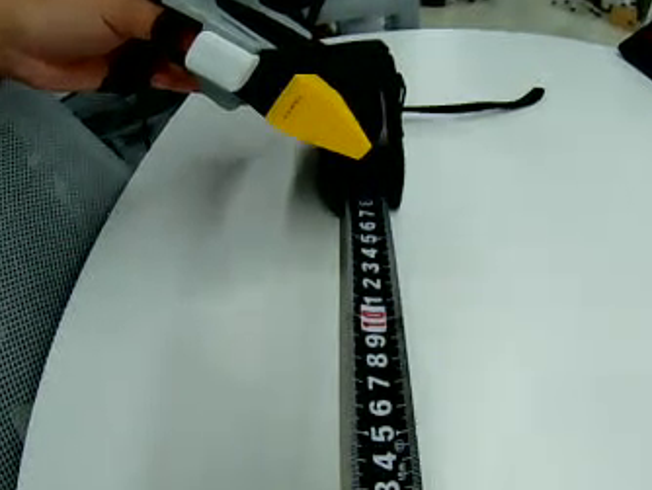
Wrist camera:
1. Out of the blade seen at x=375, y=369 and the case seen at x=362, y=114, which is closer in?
the blade
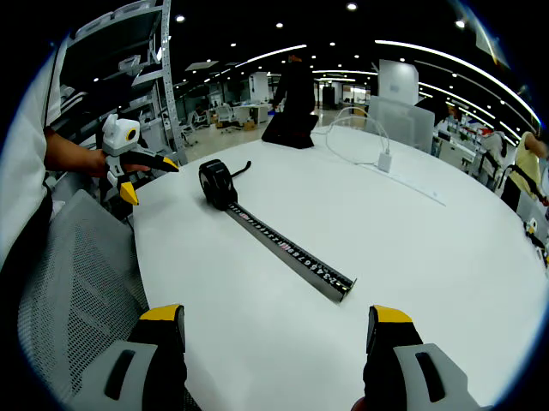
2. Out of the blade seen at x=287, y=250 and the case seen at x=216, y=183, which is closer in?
the blade
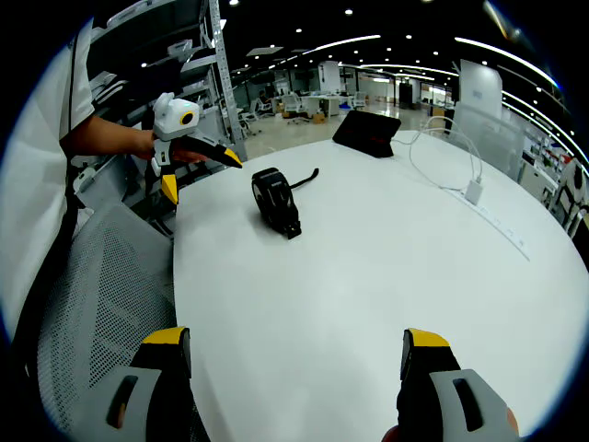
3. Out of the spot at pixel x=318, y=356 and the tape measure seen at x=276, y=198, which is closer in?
the spot at pixel x=318, y=356
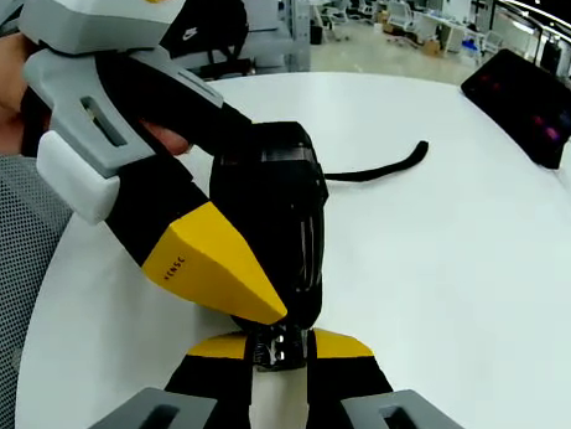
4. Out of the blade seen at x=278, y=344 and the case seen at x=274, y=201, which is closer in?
the case
